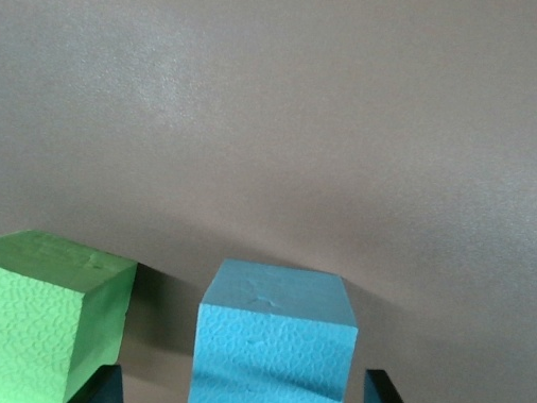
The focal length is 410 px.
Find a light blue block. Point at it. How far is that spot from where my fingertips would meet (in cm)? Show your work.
Where the fingertips would meet: pixel (243, 390), depth: about 16.4 cm
Light blue block: pixel (277, 330), depth: about 15.1 cm
Forward = object depth - fingertip depth = 15.1 - 16.4 = -1.3 cm
Right of the fingertips: about 1.3 cm
Down from the fingertips: about -2.7 cm
Total distance = sqrt(forward^2 + right^2 + down^2) = sqrt((-1.3)^2 + 1.3^2 + (-2.7)^2) = 3.3 cm
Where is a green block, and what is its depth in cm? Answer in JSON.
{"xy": [27, 306], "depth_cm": 15.8}
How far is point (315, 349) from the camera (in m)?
0.15
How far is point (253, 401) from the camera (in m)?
0.16
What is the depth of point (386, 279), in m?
0.21
